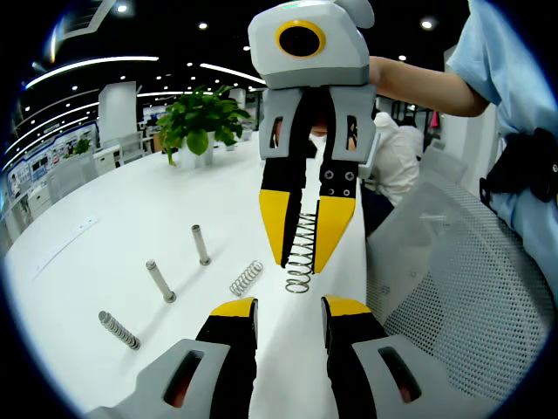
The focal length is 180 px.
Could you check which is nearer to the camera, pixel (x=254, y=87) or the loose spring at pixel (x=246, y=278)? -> the loose spring at pixel (x=246, y=278)
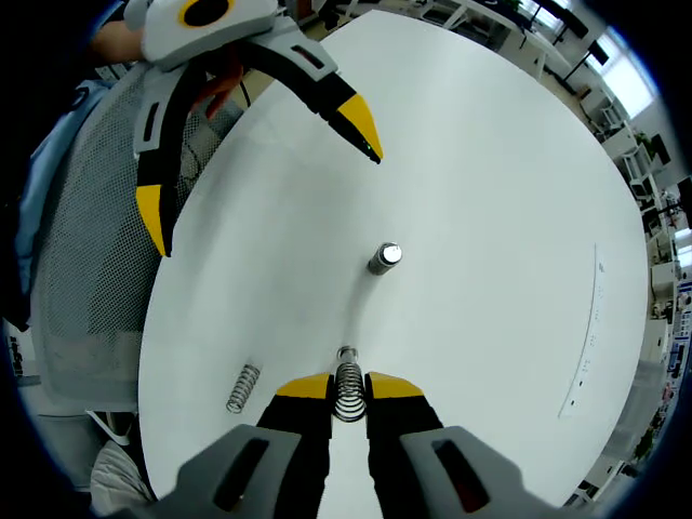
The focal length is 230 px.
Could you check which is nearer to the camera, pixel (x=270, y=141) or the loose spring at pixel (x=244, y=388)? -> the loose spring at pixel (x=244, y=388)
